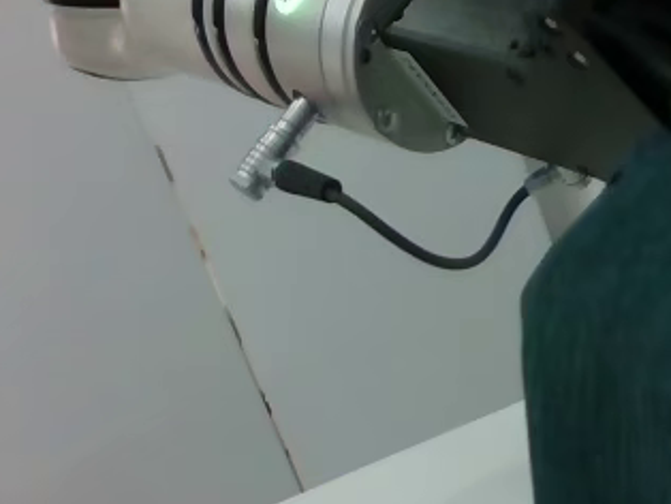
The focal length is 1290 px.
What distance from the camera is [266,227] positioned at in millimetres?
1406

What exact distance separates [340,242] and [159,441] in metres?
0.299

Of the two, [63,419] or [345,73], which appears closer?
[345,73]

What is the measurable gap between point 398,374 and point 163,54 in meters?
1.050

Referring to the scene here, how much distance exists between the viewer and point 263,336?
4.685ft

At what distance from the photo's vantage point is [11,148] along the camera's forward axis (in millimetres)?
1407

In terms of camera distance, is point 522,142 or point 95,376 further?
point 95,376

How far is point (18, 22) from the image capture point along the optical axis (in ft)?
4.573

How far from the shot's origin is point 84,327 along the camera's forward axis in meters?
1.429

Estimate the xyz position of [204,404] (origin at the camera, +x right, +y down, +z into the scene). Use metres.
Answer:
(-0.144, 0.169, 1.439)

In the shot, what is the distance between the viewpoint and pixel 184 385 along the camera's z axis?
1.436 m

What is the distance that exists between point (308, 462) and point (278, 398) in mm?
81

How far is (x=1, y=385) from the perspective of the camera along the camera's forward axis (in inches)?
56.23

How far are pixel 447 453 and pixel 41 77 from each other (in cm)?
84.3

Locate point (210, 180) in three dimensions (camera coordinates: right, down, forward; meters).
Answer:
(-0.131, -0.075, 1.403)

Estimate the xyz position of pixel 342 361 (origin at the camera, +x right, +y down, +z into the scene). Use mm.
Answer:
(7, 121, 1426)

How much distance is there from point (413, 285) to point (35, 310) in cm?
40.3

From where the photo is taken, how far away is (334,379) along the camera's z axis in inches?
56.31

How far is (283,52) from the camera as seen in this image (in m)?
0.344

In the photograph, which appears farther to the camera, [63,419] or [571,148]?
[63,419]

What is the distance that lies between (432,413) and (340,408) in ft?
0.336
